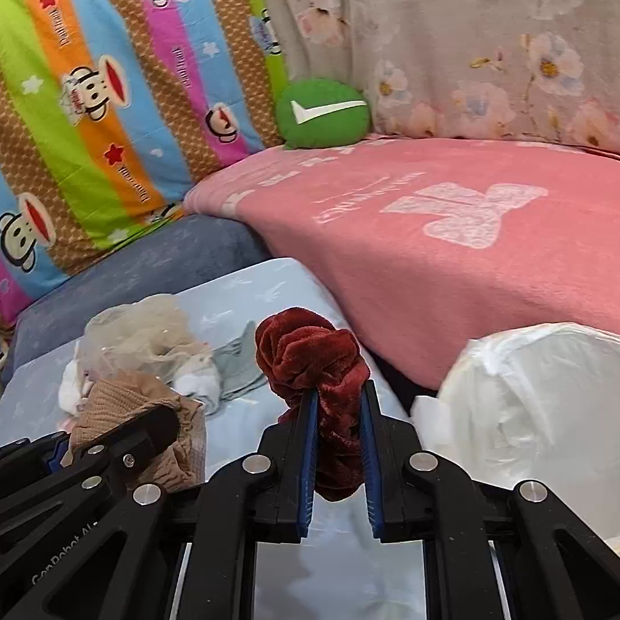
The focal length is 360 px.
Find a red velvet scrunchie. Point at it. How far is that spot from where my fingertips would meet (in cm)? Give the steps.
Where the fingertips would meet: pixel (343, 408), depth ≈ 12.9 cm
Red velvet scrunchie: pixel (312, 360), depth ≈ 11.2 cm
Ahead = object depth - fingertip depth = 11.2 - 12.9 = -1.7 cm
Right of the fingertips ≈ -1.0 cm
Down from the fingertips ≈ -2.1 cm
Distance = sqrt(ahead^2 + right^2 + down^2) = sqrt((-1.7)^2 + (-1.0)^2 + (-2.1)^2) = 2.9 cm
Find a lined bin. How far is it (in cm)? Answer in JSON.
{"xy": [567, 413], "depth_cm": 35.6}
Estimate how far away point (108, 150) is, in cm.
80.4
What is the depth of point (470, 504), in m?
0.063
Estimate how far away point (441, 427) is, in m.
0.256
